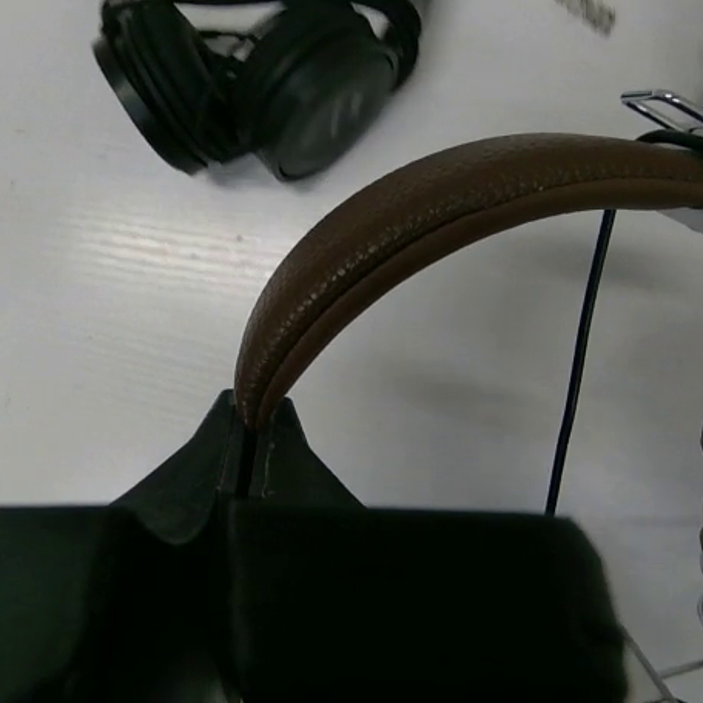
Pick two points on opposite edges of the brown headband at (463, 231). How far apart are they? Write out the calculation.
Real size ≈ 8.2 cm
Edge pixels: (242, 340), (645, 143)
Apparent size = √((645 − 242)² + (340 − 143)²) = 449 px
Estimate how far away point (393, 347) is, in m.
0.281
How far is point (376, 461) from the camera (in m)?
0.285
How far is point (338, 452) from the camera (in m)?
0.288
